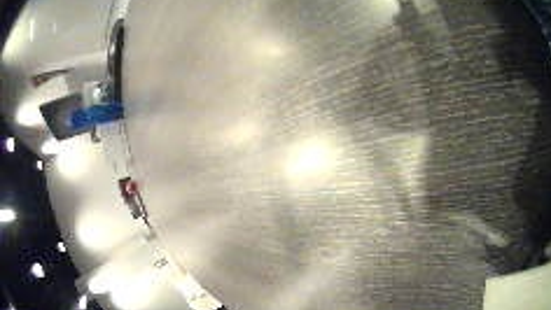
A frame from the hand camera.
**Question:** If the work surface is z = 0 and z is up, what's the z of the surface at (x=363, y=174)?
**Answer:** 0.000 m.

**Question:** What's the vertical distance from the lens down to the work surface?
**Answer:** 0.065 m.

